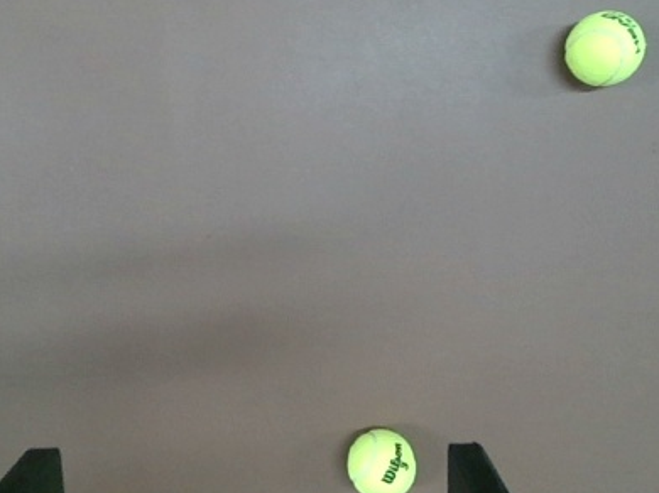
<question>Say the depth of the spot at <190, 195>.</question>
<answer>25.8 inches</answer>
<question>Please report the distance between the lens and the spot at <330, 53>.</question>
<answer>24.9 inches</answer>
<question>Please determine how far apart the spot at <190, 195> and the spot at <173, 419> are.</question>
<answer>9.5 inches</answer>
<question>Guess how far the spot at <372, 37> is from the lens.</question>
<answer>24.8 inches</answer>
<question>Find the distance between the spot at <274, 61> and the camera.</question>
<answer>24.9 inches</answer>
<question>What's the depth to the spot at <288, 213>?</question>
<answer>26.0 inches</answer>
<question>Find the real distance, not the image one, between the spot at <372, 37> and the spot at <274, 61>.</question>
<answer>3.9 inches</answer>
<question>How far is the spot at <87, 48> away from the spot at <288, 213>?</question>
<answer>10.1 inches</answer>
